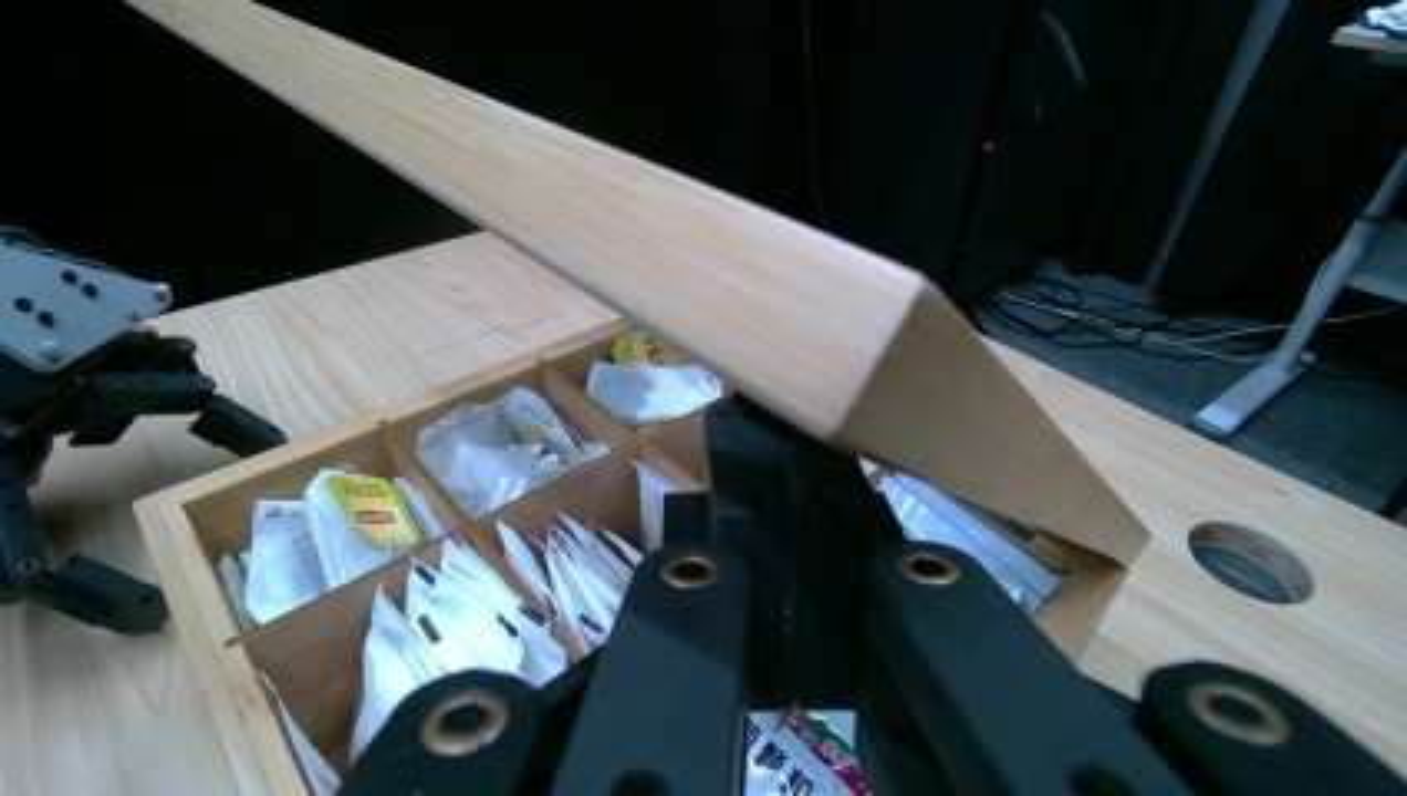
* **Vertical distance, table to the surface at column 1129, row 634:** 0 millimetres
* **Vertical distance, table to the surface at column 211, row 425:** 26 millimetres
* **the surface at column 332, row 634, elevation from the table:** 58 millimetres
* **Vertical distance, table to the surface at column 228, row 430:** 22 millimetres
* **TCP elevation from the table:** 170 millimetres
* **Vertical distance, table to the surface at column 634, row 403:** 59 millimetres
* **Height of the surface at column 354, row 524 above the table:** 63 millimetres
